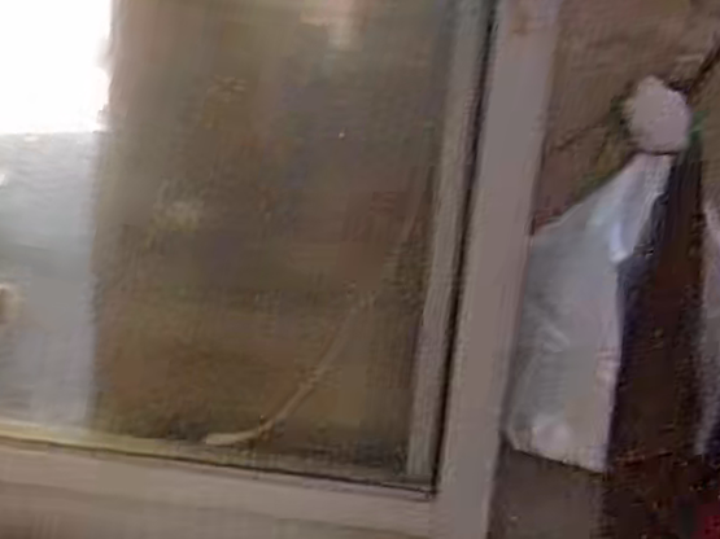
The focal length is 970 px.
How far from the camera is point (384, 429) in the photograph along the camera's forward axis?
3.202 ft

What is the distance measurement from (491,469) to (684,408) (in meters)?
0.201

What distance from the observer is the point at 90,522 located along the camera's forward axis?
104.9 cm

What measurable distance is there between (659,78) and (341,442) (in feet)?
1.542

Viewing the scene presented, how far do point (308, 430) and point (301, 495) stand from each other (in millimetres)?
69

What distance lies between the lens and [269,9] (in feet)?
7.259

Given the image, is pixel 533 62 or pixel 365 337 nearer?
pixel 533 62

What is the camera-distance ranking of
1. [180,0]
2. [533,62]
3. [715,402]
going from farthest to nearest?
[180,0], [715,402], [533,62]

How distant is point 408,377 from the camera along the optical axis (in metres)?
0.957

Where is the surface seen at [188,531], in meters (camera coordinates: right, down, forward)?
(-0.185, 0.284, 1.050)

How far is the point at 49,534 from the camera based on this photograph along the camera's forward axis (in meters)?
1.043

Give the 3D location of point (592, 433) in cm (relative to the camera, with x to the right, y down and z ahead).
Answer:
(22.7, 16.0, 95.0)

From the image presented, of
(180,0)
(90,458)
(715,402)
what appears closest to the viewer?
(715,402)

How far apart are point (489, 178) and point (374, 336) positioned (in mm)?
211

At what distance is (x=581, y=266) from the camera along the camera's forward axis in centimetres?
92.8

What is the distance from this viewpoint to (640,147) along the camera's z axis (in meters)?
0.886

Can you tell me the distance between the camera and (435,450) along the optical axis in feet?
3.091

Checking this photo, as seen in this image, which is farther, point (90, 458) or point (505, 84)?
point (90, 458)

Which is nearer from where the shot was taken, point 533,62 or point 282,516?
point 533,62

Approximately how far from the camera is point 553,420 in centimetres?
97.9

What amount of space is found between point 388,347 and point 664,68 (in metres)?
0.370

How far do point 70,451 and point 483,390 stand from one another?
0.444 m

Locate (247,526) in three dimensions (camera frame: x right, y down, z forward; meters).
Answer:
(-0.120, 0.275, 1.037)
